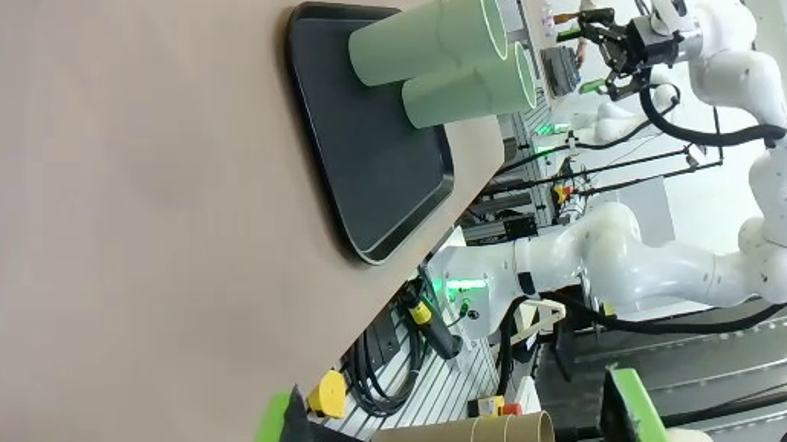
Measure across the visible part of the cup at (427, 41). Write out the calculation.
Actual size: about 7.2 cm
Opposite edges: (418, 6), (435, 73)
Size in pixels = sqrt((435 - 418)^2 + (73 - 6)^2) = 69 px
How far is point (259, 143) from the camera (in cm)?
40.3
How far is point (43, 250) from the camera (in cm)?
21.1
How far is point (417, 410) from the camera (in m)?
0.88
